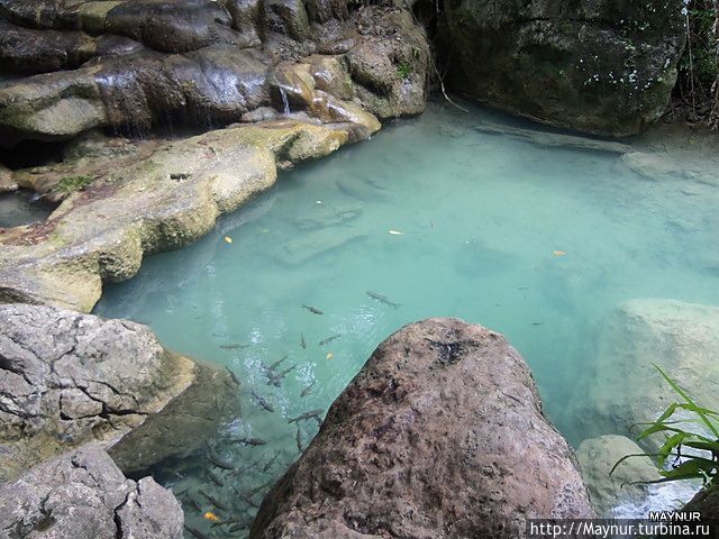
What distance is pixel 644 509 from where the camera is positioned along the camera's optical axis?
9.59 ft

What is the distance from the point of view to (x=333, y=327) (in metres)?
4.66

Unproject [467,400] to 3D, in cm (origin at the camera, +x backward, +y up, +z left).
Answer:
(-225, -50, -42)

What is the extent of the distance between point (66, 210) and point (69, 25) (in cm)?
369

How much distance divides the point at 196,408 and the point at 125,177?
9.44 ft

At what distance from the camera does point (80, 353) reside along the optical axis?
11.4ft

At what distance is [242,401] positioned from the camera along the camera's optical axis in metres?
3.94

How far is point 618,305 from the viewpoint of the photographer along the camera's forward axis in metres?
4.66

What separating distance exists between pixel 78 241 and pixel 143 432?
193 centimetres

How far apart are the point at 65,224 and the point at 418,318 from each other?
3.05 metres

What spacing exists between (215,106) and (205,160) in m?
1.33

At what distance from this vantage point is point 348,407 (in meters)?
2.48

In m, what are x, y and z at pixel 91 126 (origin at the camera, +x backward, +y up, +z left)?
(-6.57, 1.61, 3.02)

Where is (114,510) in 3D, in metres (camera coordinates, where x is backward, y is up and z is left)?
(-2.37, -0.98, 1.00)

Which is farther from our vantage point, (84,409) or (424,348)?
(84,409)

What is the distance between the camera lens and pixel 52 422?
3270 millimetres

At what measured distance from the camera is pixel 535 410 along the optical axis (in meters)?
2.30

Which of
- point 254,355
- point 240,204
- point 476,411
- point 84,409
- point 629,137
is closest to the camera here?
point 476,411

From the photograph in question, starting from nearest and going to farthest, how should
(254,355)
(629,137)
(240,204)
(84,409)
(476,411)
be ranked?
(476,411)
(84,409)
(254,355)
(240,204)
(629,137)

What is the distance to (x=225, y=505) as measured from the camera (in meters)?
3.29

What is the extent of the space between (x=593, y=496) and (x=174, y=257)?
3.97 m

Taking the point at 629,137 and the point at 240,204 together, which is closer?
the point at 240,204

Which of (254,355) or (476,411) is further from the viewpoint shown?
(254,355)
